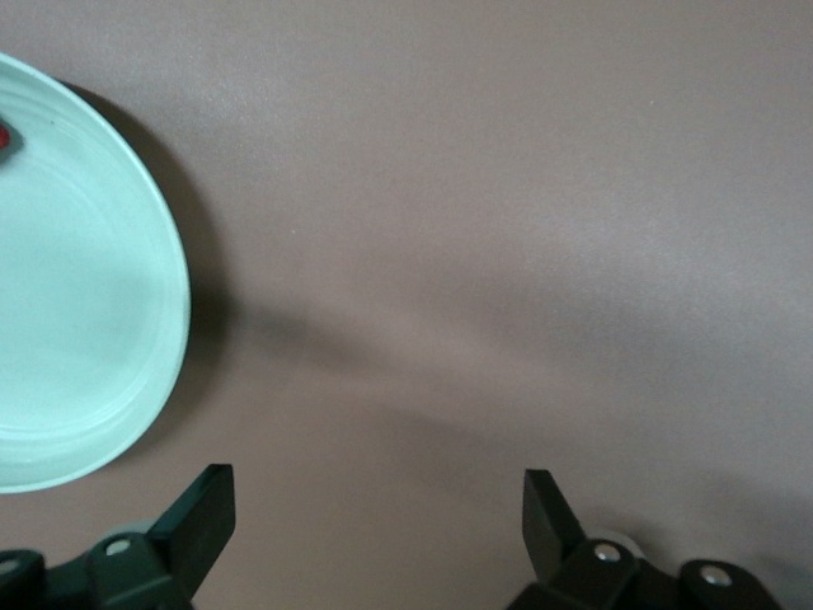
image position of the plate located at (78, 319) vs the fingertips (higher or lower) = Higher.
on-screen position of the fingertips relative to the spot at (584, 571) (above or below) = Above.
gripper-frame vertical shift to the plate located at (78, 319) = Up: 5.1 cm.
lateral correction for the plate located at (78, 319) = Left.
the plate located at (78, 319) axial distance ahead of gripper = 7.6 cm.
